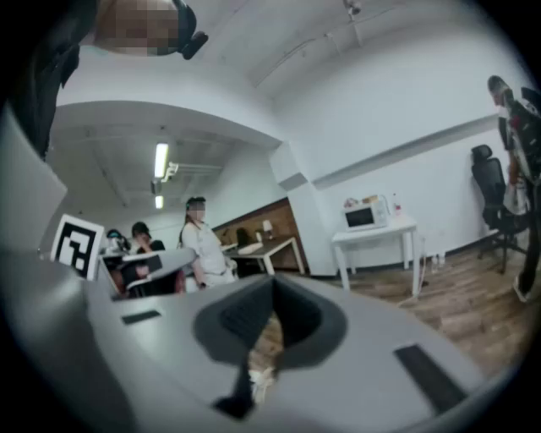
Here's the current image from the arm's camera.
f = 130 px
i need the depth for pixel (368, 253)
Answer in m. Answer in a sentence.
The distance from the camera to pixel (368, 253) comes out to 1.48m.
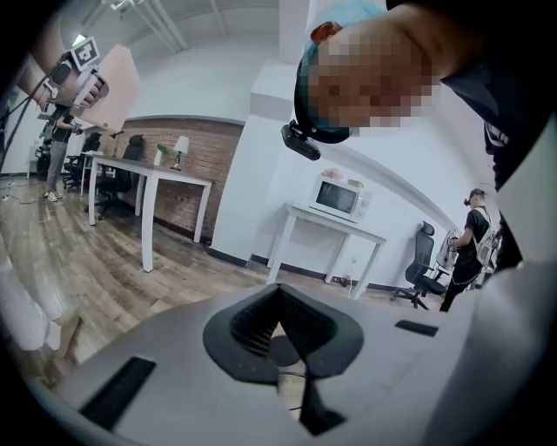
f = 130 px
i need the depth for pixel (187, 156)
Answer in m. Answer in a sentence.
The distance from the camera to pixel (187, 156) comes out to 1.34m.
